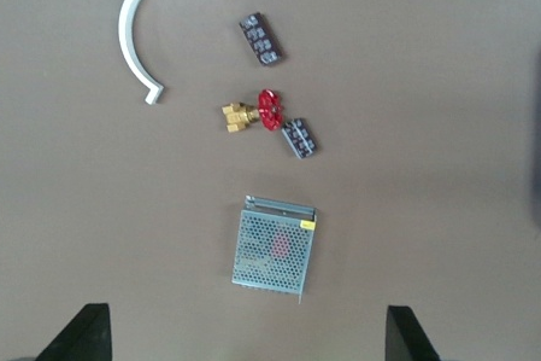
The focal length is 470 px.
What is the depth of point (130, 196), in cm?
66.5
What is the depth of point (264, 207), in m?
0.637
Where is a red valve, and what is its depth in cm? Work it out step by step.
Location: (269, 104)
Opposite edges: (267, 89), (273, 130)
Size in pixels = sqrt((273 - 267)^2 + (130 - 89)^2) = 41 px
Actual size: about 5.1 cm
Depth = focal length * actual size / size in pixels = 470 * 5.1 / 41 = 58.5 cm
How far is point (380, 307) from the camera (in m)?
0.678
